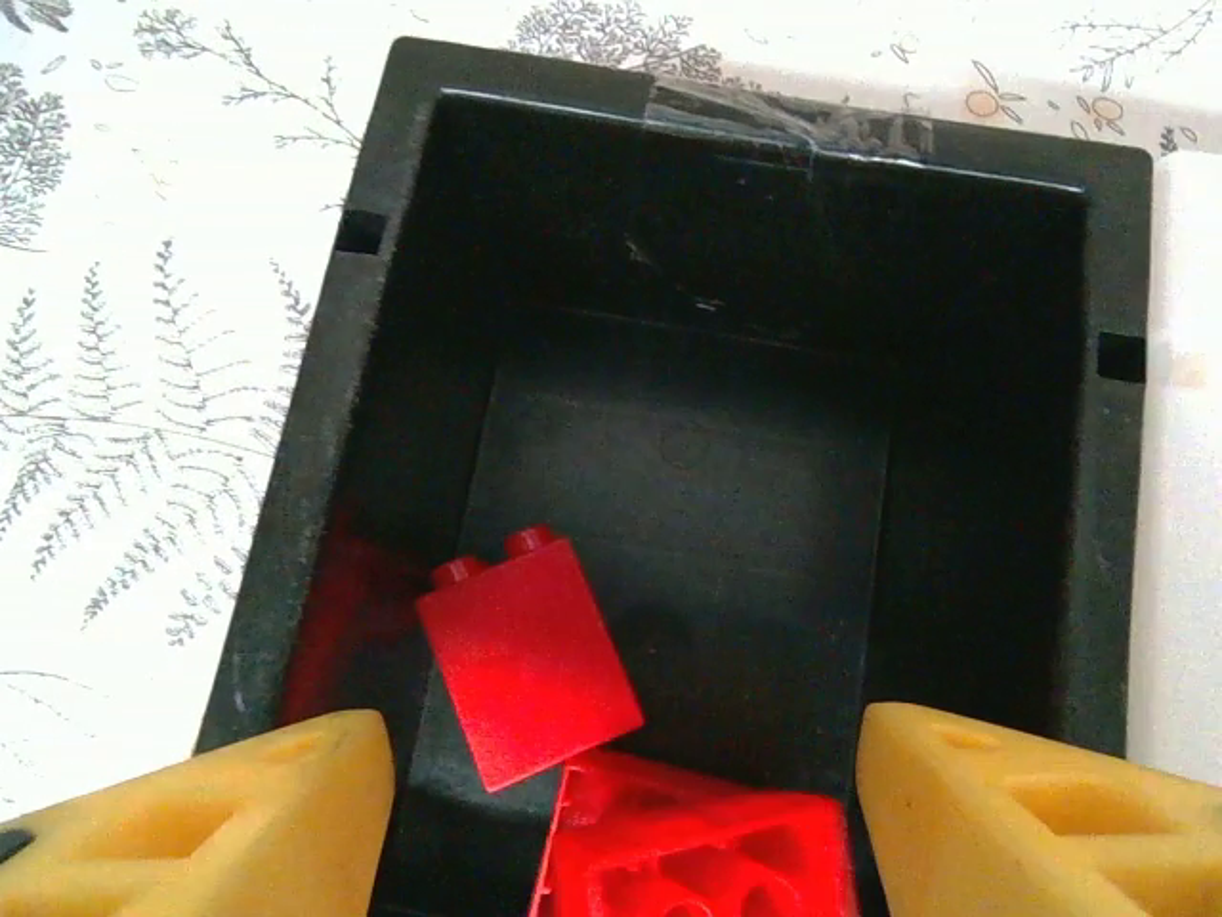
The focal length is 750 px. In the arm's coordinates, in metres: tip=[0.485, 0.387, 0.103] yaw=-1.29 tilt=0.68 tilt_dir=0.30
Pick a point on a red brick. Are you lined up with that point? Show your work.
Red brick: pixel (531, 660)
Going straight down, the gripper lands at: (627, 710)
Error right in the picture ≈ -0.017 m
Error up in the picture ≈ 0.009 m
Picture right, in the arm's axes = (cos(yaw), sin(yaw)) = (cos(-1.29), sin(-1.29)) = (0.277, -0.961)
Picture up, in the arm's axes = (-sin(yaw), cos(yaw)) = (0.961, 0.277)
Move = error right · picture right + error up · picture up = -0.017 · (0.277, -0.961) + 0.009 · (0.961, 0.277) = (0.004, 0.019) m
New position = tip + move = (0.485, 0.387) + (0.004, 0.019) = (0.489, 0.406) m
Length of the move = √(0.004² + 0.019²) = 0.019 m
Lined up (within 0.02 m)? 0.019 < 0.02, so yes
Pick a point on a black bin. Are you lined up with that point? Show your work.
Black bin: pixel (346, 383)
Going straight down, the gripper lands at: (627, 710)
Error right in the picture ≈ -0.038 m
Error up in the picture ≈ 0.048 m
Picture right, in the arm's axes = (cos(yaw), sin(yaw)) = (cos(-1.29), sin(-1.29)) = (0.277, -0.961)
Picture up, in the arm's axes = (-sin(yaw), cos(yaw)) = (0.961, 0.277)
Move = error right · picture right + error up · picture up = -0.038 · (0.277, -0.961) + 0.048 · (0.961, 0.277) = (0.036, 0.050) m
New position = tip + move = (0.485, 0.387) + (0.036, 0.050) = (0.521, 0.437) m
Length of the move = √(0.036² + 0.050²) = 0.062 m
Lined up (within 0.02 m)? 0.062 ≥ 0.02, so no
